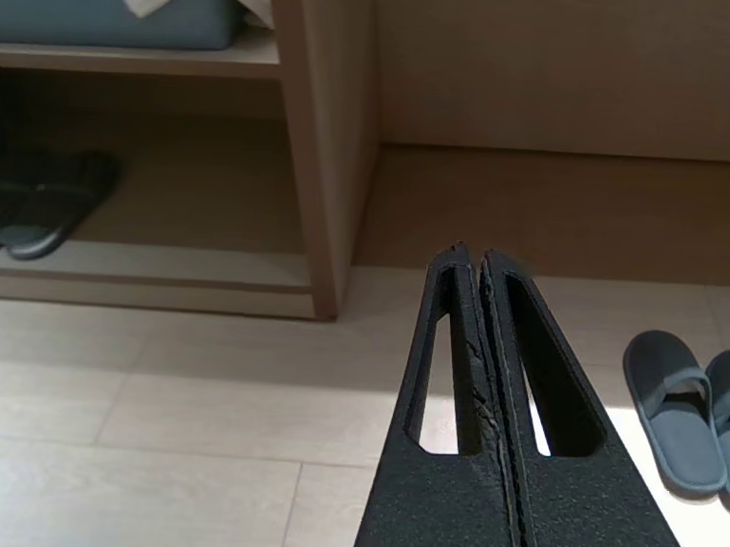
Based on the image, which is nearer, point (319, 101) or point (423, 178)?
point (319, 101)

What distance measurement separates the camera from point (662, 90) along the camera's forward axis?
1.165 meters

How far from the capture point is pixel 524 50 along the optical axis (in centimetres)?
116.7

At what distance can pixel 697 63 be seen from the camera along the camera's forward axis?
1.115 meters

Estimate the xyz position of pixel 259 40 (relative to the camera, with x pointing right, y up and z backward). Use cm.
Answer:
(-12.4, 27.9, -75.2)

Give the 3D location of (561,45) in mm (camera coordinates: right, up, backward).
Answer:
(377, 439, -1145)

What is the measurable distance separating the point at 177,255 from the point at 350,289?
285 mm

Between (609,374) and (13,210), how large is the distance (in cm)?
100.1

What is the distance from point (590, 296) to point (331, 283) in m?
0.434

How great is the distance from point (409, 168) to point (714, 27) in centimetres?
63.4

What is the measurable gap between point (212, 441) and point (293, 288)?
0.828 feet

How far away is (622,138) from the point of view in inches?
49.16

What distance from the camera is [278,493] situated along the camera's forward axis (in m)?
0.792

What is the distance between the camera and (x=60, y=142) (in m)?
1.285

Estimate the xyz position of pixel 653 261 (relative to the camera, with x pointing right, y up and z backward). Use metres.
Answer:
(0.515, 0.023, -1.043)

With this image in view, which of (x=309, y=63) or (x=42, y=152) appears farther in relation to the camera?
(x=42, y=152)

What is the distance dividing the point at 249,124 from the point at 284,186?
24.1 cm

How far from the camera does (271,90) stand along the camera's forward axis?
1289 mm

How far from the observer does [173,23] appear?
0.727 metres

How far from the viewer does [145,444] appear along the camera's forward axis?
2.819 feet

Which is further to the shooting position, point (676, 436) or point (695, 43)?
point (695, 43)
